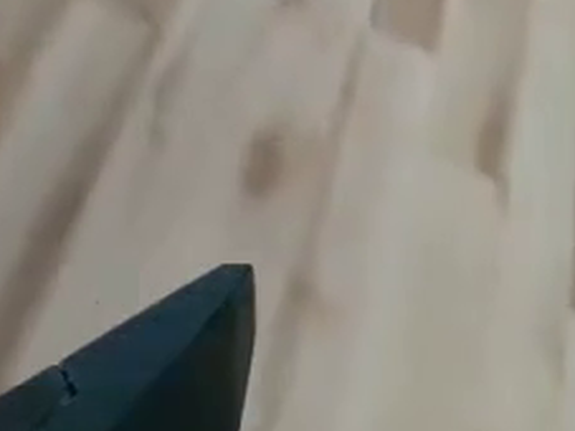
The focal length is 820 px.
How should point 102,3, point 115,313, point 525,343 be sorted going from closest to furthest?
point 115,313, point 525,343, point 102,3

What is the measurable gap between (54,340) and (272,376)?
0.084m

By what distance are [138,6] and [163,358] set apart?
350mm

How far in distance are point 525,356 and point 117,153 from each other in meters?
0.201

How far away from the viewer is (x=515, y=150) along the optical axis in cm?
41.4

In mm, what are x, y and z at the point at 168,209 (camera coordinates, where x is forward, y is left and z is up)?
(361, 50, 3)

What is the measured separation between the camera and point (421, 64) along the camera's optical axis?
42.6 centimetres

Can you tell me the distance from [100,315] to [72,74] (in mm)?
114

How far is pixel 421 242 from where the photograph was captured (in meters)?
0.378

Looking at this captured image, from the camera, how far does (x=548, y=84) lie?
44.0 centimetres

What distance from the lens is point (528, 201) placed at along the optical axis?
40.1 cm

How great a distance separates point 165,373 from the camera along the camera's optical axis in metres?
0.077

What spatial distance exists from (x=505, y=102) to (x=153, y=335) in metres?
0.374

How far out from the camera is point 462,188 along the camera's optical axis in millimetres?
396

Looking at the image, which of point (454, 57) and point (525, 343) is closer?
point (525, 343)

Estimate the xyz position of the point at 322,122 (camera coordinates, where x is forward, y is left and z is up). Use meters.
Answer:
(0.397, -0.018, 0.045)

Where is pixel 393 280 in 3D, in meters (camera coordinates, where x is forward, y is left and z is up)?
(0.368, -0.048, -0.029)

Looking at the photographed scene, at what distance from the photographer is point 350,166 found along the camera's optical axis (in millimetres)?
389

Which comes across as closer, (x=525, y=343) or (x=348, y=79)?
(x=525, y=343)

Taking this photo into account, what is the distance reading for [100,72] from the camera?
384mm

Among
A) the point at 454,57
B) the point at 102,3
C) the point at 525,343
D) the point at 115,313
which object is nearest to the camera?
the point at 115,313

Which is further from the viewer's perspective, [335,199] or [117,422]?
[335,199]

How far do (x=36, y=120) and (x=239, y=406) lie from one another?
29.0cm
